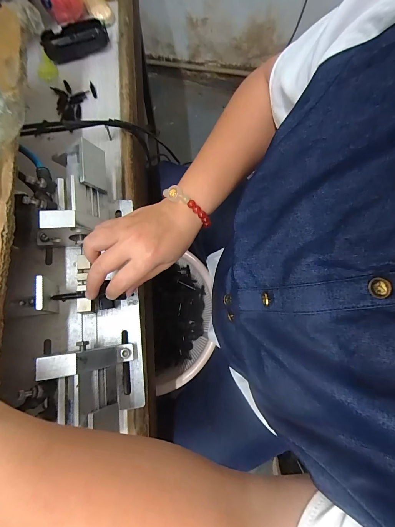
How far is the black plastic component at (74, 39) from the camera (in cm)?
45.5
